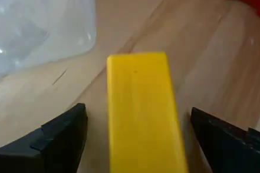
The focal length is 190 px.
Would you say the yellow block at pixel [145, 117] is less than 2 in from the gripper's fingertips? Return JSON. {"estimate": true}
